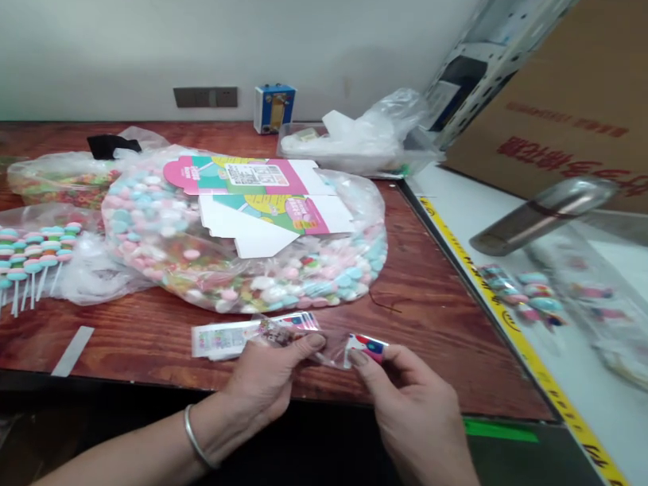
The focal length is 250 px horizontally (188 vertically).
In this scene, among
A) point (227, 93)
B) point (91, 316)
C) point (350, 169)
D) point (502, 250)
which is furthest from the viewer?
point (227, 93)

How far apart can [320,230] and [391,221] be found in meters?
0.245

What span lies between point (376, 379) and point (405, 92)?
30.27 inches

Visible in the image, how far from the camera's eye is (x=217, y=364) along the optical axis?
0.326 metres

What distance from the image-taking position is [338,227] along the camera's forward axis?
0.479 meters

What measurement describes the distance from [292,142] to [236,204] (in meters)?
0.359

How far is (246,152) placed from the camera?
784 millimetres

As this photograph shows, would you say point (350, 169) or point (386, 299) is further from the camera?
point (350, 169)

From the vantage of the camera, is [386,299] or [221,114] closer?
[386,299]

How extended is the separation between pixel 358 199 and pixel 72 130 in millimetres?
1141

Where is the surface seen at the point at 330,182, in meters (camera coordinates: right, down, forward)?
(0.010, -0.169, 0.559)

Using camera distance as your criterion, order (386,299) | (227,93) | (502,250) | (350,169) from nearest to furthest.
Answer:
1. (386,299)
2. (502,250)
3. (350,169)
4. (227,93)

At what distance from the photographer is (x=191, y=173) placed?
0.397 metres

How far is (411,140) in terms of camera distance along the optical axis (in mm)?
815

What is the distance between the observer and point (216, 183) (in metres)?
0.408

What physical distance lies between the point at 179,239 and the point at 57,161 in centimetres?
39.4

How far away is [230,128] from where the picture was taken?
0.928m

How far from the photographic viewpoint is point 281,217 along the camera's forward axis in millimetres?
430

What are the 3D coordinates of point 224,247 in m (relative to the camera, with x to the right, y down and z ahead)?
(-0.154, 0.011, 0.380)

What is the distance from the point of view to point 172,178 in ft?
1.223

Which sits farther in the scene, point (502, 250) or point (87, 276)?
point (502, 250)

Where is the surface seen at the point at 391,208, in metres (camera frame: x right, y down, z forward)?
(0.147, -0.110, 0.682)

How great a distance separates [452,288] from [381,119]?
20.58 inches
